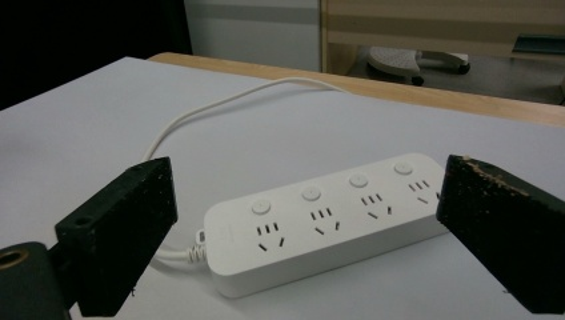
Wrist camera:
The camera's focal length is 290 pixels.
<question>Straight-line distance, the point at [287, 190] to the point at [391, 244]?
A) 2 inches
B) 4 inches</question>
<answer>B</answer>
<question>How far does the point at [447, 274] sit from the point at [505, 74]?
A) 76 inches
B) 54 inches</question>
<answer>A</answer>
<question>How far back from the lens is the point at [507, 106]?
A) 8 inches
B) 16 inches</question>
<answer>B</answer>
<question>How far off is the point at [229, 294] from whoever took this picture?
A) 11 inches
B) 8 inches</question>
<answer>B</answer>
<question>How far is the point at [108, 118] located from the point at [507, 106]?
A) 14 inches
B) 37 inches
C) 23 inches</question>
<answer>C</answer>
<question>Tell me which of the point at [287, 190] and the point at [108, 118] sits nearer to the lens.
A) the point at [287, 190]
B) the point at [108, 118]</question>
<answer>A</answer>
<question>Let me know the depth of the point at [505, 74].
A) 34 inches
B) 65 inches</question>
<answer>B</answer>
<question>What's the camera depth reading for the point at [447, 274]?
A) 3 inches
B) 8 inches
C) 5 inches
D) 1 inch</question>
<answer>B</answer>
